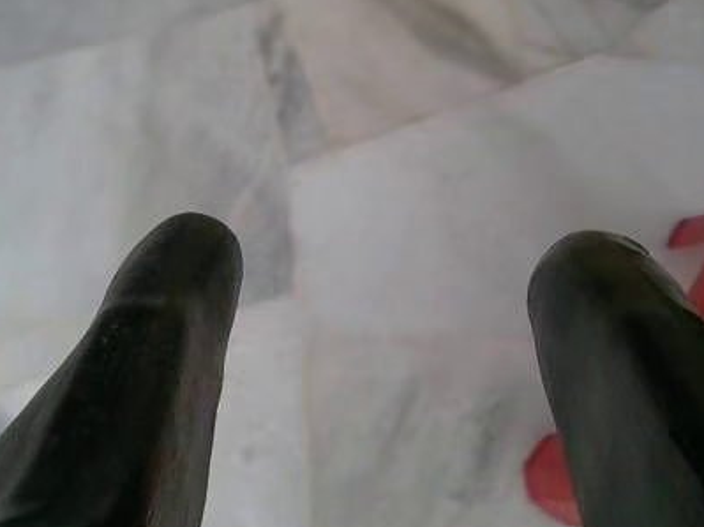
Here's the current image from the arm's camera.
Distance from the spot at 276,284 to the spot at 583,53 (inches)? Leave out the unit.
17.5

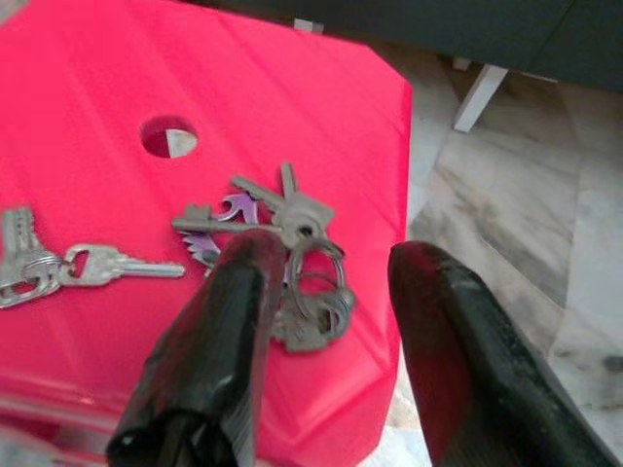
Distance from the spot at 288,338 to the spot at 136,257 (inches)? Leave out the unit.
2.9

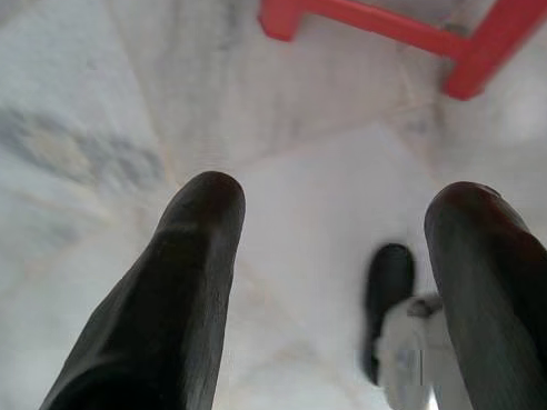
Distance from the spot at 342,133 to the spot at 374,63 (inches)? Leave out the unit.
4.4

